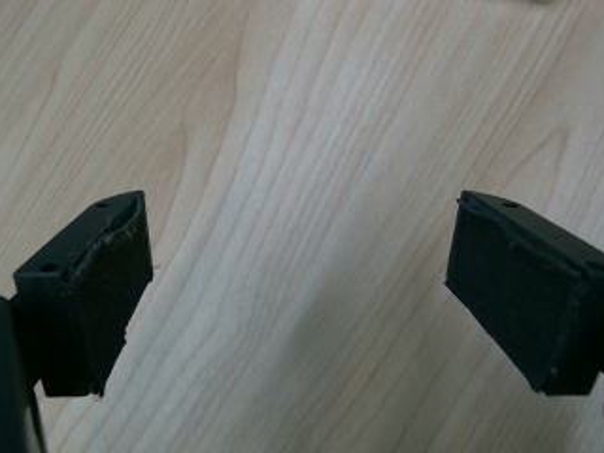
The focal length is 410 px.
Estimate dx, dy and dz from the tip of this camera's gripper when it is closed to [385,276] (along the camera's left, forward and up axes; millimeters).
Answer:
(-25, 21, -14)

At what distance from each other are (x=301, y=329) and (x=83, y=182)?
0.124m

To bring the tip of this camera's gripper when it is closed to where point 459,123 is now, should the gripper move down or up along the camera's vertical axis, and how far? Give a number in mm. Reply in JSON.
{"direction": "up", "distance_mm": 37}

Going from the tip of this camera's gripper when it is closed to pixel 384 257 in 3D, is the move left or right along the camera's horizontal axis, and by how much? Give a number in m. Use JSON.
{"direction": "right", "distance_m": 0.025}

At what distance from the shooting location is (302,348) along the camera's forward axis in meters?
0.133

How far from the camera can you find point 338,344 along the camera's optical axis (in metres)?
0.130

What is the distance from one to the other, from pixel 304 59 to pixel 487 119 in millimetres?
75

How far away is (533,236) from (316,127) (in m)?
0.096

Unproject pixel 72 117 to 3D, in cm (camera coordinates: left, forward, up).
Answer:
(11.6, 19.8, 5.5)

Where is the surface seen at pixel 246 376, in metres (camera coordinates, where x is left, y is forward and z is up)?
(0.019, 0.135, -0.050)

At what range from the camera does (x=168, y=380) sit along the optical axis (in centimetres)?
14.1

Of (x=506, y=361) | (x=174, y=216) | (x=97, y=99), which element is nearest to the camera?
(x=506, y=361)

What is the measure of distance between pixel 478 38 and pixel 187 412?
166 millimetres

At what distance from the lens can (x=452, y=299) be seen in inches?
4.96

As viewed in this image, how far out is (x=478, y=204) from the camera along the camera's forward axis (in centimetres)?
9.1

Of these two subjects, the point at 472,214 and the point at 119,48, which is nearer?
the point at 472,214

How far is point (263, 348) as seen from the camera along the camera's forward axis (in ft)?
0.447

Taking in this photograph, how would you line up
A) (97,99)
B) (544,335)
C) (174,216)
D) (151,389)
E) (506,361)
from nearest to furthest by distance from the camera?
(544,335) → (506,361) → (151,389) → (174,216) → (97,99)

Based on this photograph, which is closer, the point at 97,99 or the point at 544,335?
the point at 544,335

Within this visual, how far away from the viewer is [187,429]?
13.4 centimetres

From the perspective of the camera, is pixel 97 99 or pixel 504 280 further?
pixel 97 99

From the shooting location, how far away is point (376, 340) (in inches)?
5.02

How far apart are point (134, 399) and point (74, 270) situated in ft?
0.310

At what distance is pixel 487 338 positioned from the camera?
120 millimetres

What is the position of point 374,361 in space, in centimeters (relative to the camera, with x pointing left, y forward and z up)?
(-2.2, 12.6, -4.1)

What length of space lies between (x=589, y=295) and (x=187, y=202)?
133 mm

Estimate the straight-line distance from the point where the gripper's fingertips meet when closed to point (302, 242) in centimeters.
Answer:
3.2
